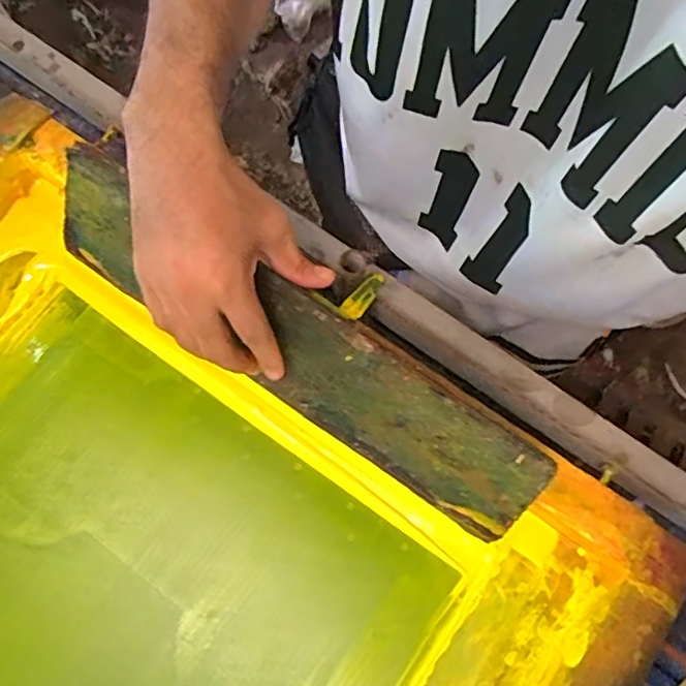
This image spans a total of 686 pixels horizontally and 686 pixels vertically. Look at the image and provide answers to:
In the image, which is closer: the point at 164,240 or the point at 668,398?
the point at 164,240

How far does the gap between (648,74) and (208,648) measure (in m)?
0.428

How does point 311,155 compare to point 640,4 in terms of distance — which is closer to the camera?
point 640,4

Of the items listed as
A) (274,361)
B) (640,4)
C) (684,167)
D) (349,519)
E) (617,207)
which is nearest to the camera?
(640,4)

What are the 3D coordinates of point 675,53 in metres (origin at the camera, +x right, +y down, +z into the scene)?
(0.114, -0.099, 0.197)

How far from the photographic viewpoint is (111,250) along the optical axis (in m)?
0.436

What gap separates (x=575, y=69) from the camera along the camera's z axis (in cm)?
23.7

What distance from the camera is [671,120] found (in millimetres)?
215

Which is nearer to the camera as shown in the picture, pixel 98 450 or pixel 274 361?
pixel 274 361

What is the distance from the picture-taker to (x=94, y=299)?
0.465 metres

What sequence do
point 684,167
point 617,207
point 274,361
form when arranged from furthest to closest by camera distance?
point 274,361 → point 617,207 → point 684,167

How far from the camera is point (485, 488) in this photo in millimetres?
386

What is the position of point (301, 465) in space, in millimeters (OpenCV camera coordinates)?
(-32, 95, 444)

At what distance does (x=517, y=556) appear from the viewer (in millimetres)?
429

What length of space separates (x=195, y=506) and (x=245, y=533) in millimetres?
43

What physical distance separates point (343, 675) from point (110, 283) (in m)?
0.344

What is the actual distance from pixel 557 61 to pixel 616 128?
3.7cm

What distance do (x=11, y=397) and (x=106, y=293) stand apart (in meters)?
0.110

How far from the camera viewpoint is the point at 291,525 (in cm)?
43.3

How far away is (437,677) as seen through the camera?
40.8 centimetres

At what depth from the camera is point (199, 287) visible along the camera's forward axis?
13.46 inches

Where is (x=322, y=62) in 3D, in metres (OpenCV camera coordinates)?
(-0.018, -0.249, 0.511)

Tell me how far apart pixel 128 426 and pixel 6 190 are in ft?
0.722
